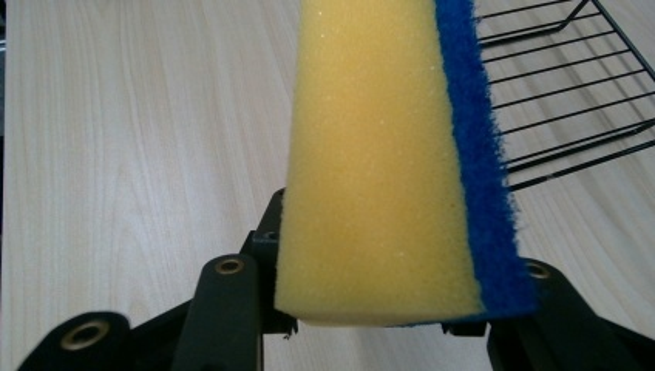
What's the depth of the point at (467,155) in this frame?

Approx. 65 mm

distance camera the sponge at (386,155)

Approx. 66 mm

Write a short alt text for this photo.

A robot gripper holds a yellow sponge with a blue scouring side over a wood-grain surface, with a wire rack nearby.

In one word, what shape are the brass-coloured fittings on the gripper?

Round

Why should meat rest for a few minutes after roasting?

Resting lets the juices settle so that less runs out when the meat is cut.

How far off is the point at (113,113) from whoever took this picture?

Approx. 234 mm

Need depth of the point at (76,268) from the camera.

Approx. 196 mm

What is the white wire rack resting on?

The wire rack is black, not white, and it rests on a pale wood-grain surface.

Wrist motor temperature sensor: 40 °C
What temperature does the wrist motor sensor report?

40 °C

